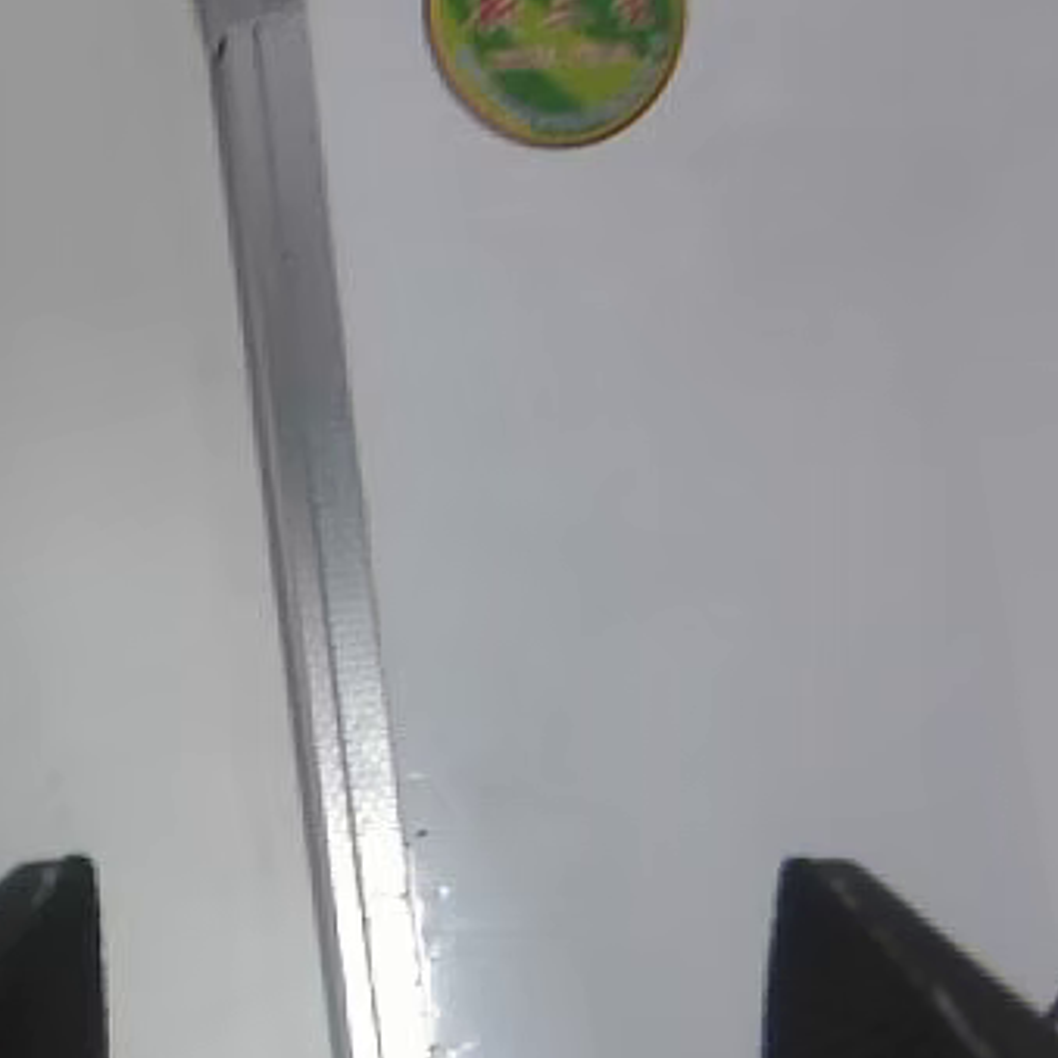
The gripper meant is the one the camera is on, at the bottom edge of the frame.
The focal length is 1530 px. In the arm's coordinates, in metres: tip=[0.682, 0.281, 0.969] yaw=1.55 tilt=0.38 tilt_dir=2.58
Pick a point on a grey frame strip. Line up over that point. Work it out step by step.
Grey frame strip: pixel (273, 42)
Where the gripper would land: (199, 699)
Error right in the image ≈ 0.013 m
Error up in the image ≈ 0.130 m
Image right, in the arm's axes = (cos(yaw), sin(yaw)) = (cos(1.55), sin(1.55)) = (0.021, 1.000)
Image up, in the arm's axes = (-sin(yaw), cos(yaw)) = (-1.000, 0.021)
Move = error right * image right + error up * image up = 0.013 * (0.021, 1.000) + 0.130 * (-1.000, 0.021) = (-0.130, 0.016) m
Goal = tip + move = (0.682, 0.281) + (-0.130, 0.016) = (0.552, 0.297) m
Length of the move = sqrt((-0.130)^2 + 0.016^2) = 0.131 m
Already lined up (within 0.02 m)? 0.131 >= 0.02, so no
